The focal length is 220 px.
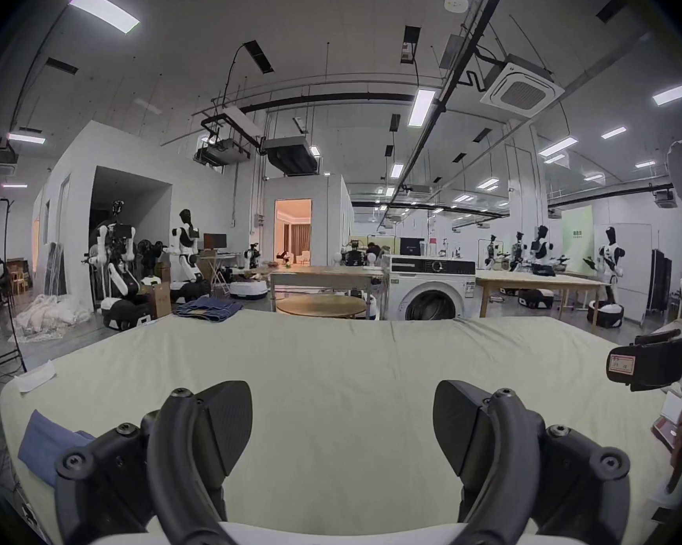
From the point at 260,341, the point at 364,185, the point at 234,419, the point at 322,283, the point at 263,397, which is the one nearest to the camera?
the point at 234,419

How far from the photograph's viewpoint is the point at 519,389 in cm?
36.1

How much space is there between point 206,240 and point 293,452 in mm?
5232

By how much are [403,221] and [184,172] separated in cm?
722.7

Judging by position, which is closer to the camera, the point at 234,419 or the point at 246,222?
the point at 234,419

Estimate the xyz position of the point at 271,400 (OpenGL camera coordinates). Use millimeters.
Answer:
(-137, -252, -382)

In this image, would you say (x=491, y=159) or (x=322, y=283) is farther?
(x=491, y=159)

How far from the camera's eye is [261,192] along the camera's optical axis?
6.113 m

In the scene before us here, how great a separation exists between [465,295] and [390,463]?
4.280 feet

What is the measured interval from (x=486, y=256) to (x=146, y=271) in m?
8.720

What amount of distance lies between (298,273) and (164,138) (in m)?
7.185

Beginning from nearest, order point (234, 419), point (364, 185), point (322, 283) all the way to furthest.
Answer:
point (234, 419), point (322, 283), point (364, 185)

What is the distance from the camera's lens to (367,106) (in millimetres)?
5485

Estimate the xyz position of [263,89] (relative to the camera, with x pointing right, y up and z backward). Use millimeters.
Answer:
(-1820, 4397, -3994)

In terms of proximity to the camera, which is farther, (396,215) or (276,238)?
(396,215)

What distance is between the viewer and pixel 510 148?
4909 millimetres

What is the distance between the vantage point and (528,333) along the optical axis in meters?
0.683

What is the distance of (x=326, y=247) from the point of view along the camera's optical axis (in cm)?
631.5

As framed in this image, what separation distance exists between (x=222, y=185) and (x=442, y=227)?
7.451 m

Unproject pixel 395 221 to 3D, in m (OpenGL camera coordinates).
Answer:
(2.051, 1.937, -8.137)

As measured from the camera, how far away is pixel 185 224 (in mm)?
3003

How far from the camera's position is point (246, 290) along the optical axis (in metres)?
3.538

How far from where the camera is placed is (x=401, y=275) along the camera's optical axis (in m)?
1.334
